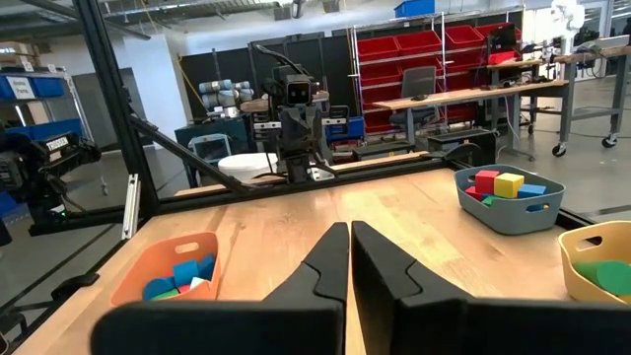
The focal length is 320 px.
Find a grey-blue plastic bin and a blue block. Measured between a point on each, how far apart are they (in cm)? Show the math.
Grey-blue plastic bin: pixel (507, 217), depth ≈ 43.9 cm
Blue block: pixel (184, 270), depth ≈ 41.8 cm
Difference in the image plane ≈ 44.0 cm
Depth difference = 43.9 - 41.8 = 2.1 cm
Straight-line distance = √(difference in the image plane² + depth difference²) = √(44.0² + 2.1²) = 44.1 cm
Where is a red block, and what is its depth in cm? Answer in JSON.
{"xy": [485, 177], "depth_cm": 51.4}
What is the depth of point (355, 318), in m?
0.34
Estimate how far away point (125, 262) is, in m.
0.54
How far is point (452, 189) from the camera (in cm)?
64.4
